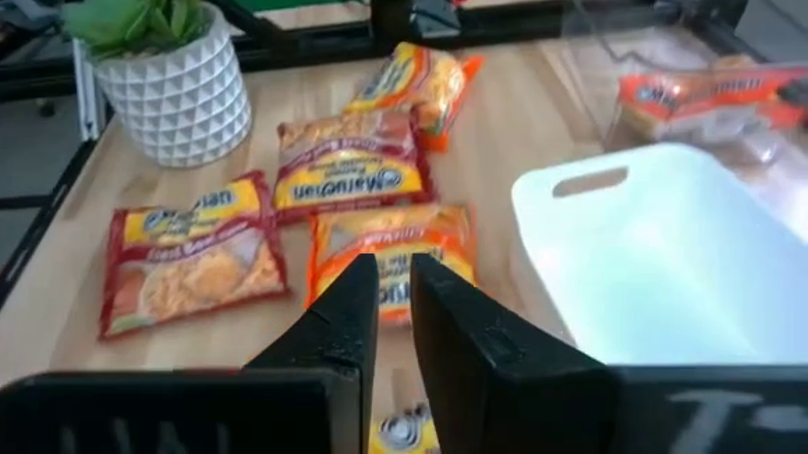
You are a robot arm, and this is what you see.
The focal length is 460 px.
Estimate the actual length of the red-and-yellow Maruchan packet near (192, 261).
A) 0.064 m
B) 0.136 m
B
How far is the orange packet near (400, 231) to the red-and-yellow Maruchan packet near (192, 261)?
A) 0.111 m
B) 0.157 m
B
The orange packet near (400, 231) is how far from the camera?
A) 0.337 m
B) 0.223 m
A
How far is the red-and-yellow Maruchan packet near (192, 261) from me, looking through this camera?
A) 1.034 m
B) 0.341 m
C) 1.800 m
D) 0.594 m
B
